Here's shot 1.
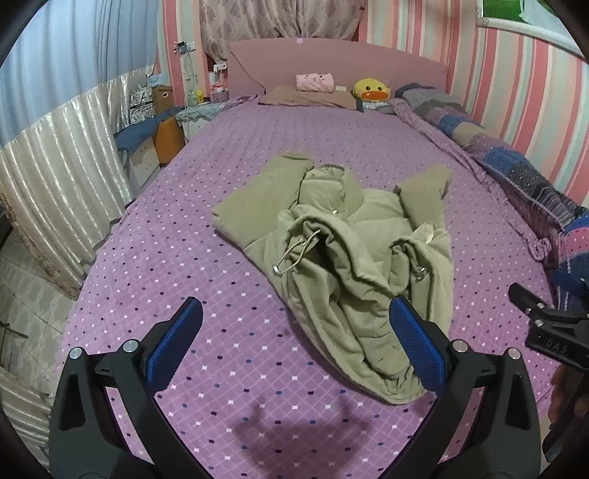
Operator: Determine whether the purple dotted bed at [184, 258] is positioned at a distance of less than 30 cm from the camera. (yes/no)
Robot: No.
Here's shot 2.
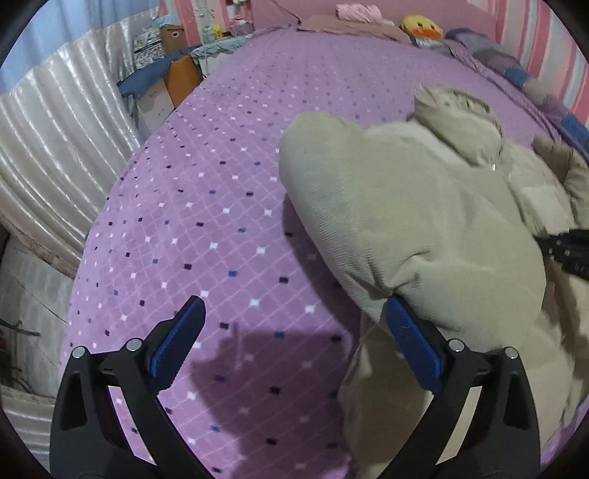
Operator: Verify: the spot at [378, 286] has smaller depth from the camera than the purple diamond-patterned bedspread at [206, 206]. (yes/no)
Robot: Yes.
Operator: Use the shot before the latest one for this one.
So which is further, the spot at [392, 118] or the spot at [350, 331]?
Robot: The spot at [392, 118].
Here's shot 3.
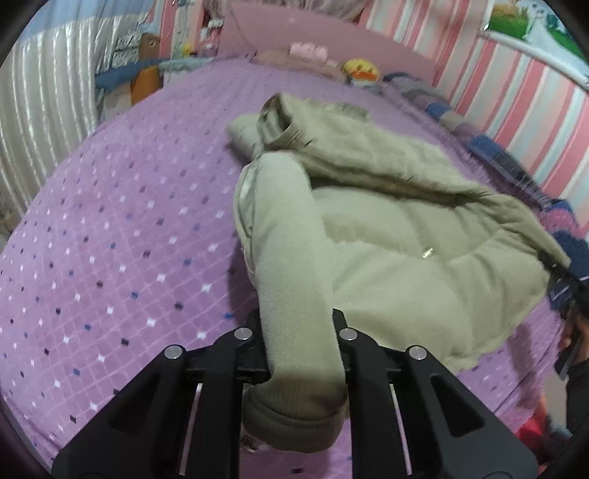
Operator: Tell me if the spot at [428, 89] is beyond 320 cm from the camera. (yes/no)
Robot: No.
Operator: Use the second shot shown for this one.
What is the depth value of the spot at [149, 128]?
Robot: 118.6 cm.
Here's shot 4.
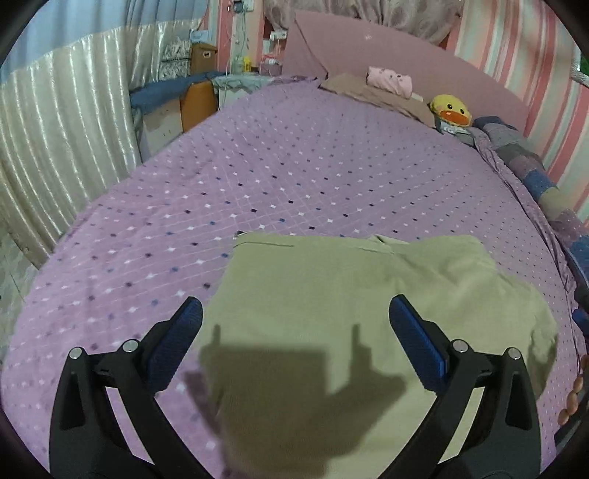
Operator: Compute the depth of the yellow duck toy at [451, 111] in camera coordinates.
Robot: 103.1 cm.
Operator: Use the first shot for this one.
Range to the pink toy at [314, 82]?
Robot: 148.9 cm.
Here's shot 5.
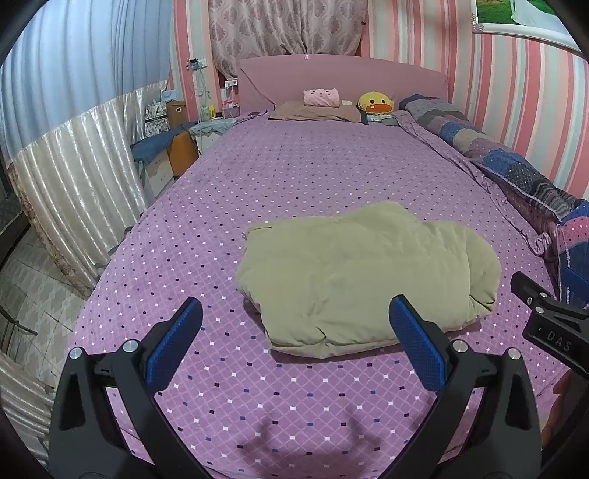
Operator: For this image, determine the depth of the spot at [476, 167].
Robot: 84.9 cm.
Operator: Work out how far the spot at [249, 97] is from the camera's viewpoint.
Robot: 180.1 cm.
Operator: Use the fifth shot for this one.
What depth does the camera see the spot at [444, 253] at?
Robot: 33.7 cm.
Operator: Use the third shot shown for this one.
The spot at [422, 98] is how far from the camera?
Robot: 121.0 cm.
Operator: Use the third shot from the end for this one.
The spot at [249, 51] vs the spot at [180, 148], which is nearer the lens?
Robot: The spot at [180, 148].
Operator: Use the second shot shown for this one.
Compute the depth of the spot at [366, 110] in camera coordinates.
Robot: 37.9 cm.
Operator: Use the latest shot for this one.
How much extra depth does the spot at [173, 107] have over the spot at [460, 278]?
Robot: 144.9 cm.
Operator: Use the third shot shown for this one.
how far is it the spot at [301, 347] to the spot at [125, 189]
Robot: 33.0 cm.
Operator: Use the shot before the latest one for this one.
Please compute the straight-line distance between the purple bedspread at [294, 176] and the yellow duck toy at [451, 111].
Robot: 134.4 cm.
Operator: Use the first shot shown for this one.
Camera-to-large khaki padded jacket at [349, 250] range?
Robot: 25.1 cm.
